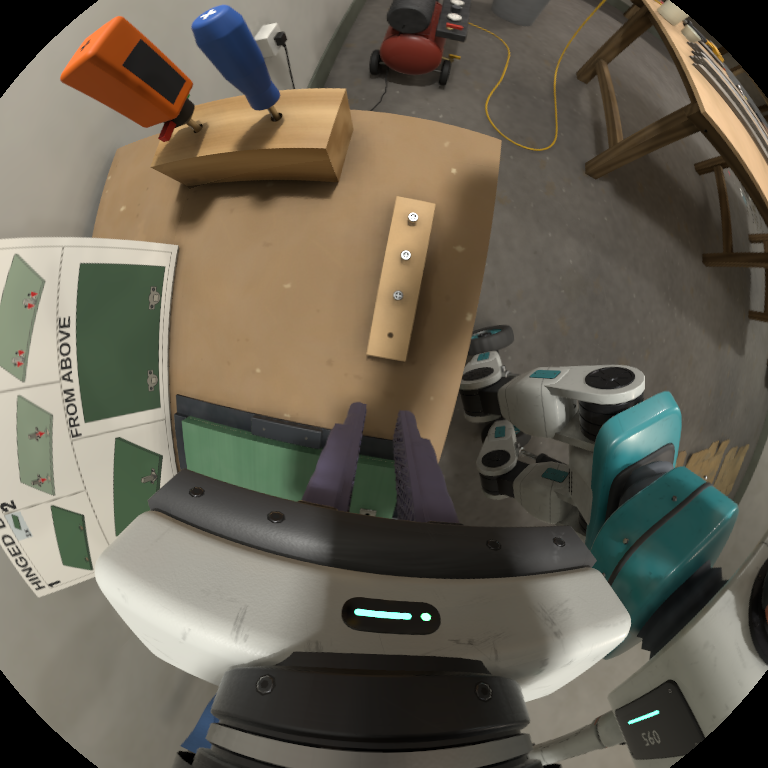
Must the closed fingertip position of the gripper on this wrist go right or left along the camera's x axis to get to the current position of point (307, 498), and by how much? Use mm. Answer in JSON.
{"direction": "left", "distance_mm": 23}

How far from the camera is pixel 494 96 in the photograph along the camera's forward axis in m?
0.784

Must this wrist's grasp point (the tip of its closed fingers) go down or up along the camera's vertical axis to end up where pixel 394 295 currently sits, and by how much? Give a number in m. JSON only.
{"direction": "up", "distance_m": 0.102}

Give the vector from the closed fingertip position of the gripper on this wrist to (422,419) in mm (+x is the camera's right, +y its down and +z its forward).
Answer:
(43, 9, 89)

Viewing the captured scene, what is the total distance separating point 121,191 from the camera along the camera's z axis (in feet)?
0.711

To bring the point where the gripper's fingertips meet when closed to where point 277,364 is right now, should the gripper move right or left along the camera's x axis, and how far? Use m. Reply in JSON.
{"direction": "left", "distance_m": 0.106}

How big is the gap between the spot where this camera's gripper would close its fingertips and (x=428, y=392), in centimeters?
9.7

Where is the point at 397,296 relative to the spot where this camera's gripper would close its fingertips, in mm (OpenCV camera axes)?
(14, -102, 33)

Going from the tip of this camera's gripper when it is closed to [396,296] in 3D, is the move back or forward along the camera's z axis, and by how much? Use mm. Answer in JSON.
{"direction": "forward", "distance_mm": 31}

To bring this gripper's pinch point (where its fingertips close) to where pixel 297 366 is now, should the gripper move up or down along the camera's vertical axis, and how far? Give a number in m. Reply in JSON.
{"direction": "up", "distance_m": 0.045}

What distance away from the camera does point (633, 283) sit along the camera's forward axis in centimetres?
99.8

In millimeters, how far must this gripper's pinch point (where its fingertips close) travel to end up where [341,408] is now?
96

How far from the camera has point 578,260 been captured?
3.243 ft

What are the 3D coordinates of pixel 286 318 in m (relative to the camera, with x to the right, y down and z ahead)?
(-0.097, -0.065, 0.270)

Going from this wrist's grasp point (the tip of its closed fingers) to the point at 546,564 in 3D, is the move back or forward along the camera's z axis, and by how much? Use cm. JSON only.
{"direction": "back", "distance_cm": 14.8}

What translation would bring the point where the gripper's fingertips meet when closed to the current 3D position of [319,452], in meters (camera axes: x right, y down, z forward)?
(-0.064, 0.044, 0.083)

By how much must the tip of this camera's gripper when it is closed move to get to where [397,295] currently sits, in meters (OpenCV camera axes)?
(0.014, -0.103, 0.033)
